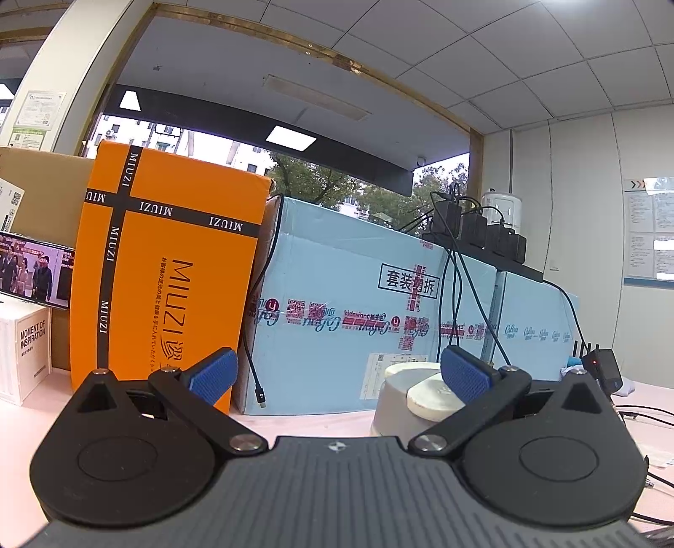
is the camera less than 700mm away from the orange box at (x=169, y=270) yes
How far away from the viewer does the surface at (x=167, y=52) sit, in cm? 211.9cm
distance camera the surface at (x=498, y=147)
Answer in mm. 2694mm
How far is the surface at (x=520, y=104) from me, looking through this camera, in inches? 83.7in
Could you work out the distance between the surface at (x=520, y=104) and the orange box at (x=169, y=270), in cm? 295.1cm
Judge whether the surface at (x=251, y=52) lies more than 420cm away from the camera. no
